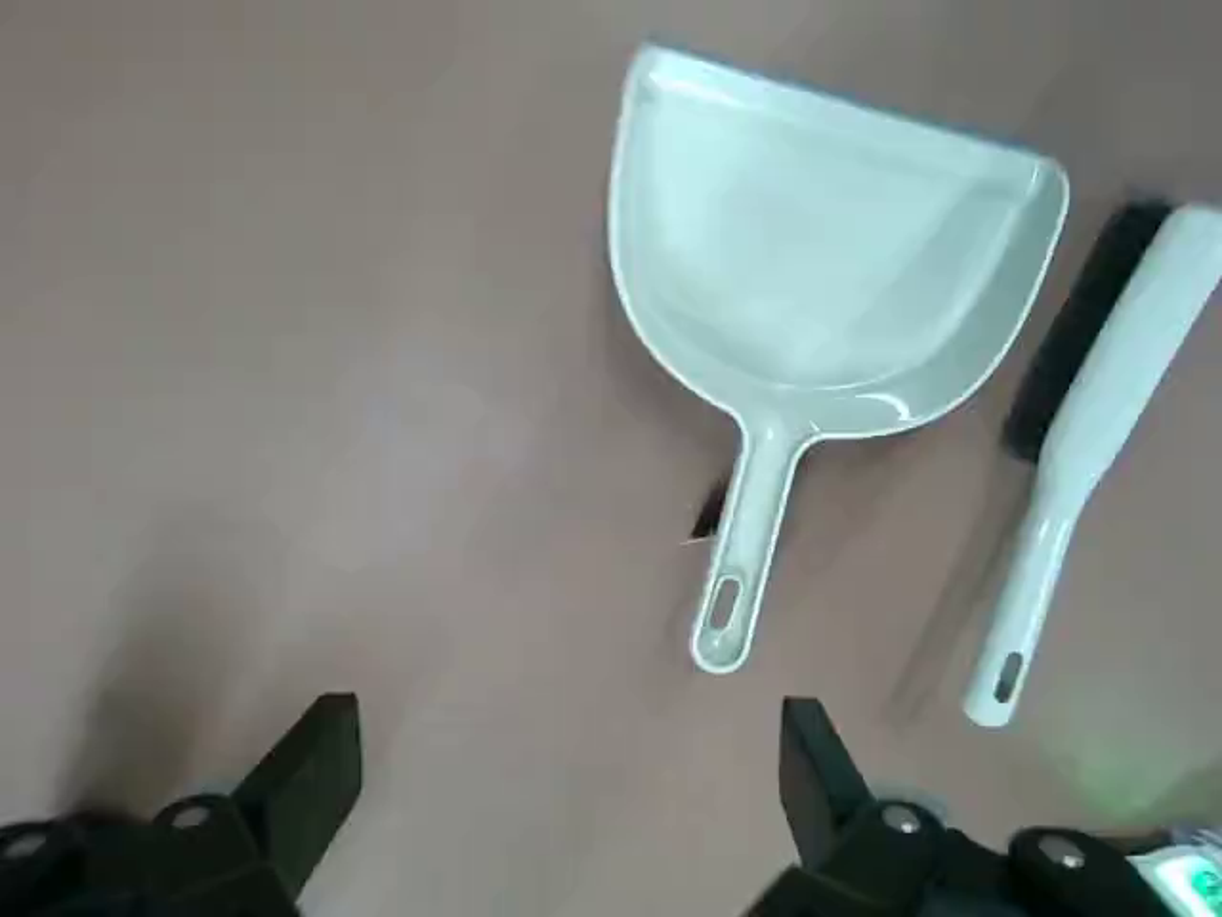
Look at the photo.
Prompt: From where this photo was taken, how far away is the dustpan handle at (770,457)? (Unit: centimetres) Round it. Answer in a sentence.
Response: The estimated depth of the dustpan handle at (770,457) from the camera is 38 centimetres.

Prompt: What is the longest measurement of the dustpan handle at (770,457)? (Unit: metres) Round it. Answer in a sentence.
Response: The longest visible dimension of the dustpan handle at (770,457) is 0.13 metres.

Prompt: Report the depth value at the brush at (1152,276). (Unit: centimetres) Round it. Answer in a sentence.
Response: Along the camera's viewing axis, the brush at (1152,276) is 35 centimetres out.

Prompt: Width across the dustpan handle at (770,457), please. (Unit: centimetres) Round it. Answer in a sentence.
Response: The estimated width of the dustpan handle at (770,457) is 3 centimetres.

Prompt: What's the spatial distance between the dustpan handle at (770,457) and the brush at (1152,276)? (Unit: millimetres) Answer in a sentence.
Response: From the dustpan handle at (770,457) to the brush at (1152,276) it is 202 millimetres.

